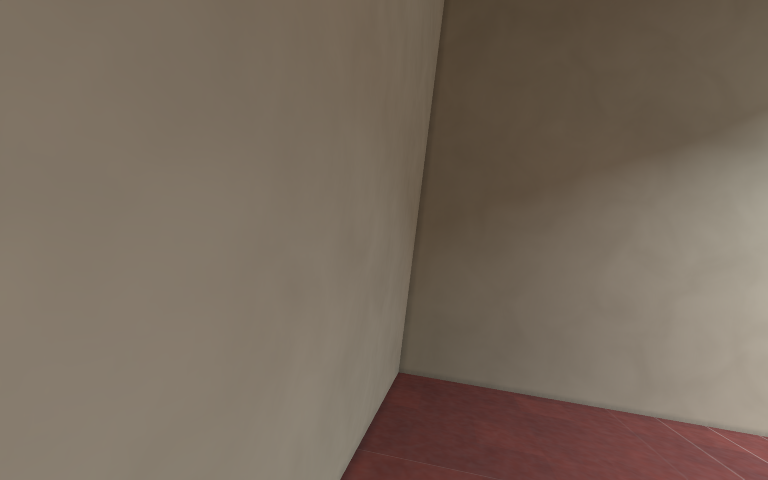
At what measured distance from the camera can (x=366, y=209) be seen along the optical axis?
1289 millimetres

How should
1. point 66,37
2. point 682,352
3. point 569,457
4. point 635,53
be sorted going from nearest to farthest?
point 66,37, point 569,457, point 682,352, point 635,53

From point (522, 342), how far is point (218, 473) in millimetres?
2534

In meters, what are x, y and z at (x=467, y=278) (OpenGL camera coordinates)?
(0.606, -0.279, -2.863)

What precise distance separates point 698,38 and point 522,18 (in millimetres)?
1199

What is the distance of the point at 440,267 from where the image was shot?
2.902 meters

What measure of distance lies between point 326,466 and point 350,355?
0.324 m

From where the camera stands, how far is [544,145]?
2.856 metres

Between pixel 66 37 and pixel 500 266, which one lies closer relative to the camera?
pixel 66 37

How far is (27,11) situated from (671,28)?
3645 mm

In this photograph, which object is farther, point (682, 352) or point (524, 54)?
point (524, 54)

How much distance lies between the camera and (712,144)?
2.673 meters

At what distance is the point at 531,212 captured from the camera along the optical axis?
111.40 inches

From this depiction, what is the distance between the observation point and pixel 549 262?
2779 mm

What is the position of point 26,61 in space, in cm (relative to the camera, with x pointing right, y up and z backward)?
(-23.9, 11.9, -26.4)

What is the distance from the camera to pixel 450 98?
3.003 m

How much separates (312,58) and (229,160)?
326 mm

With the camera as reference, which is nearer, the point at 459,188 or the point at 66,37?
the point at 66,37

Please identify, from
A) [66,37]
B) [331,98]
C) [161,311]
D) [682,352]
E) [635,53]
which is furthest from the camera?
[635,53]

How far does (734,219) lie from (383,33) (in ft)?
9.001

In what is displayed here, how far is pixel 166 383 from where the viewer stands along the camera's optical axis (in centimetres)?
43.6

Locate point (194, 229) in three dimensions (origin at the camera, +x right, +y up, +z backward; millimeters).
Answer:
(-218, 12, -453)

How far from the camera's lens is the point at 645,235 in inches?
105.97
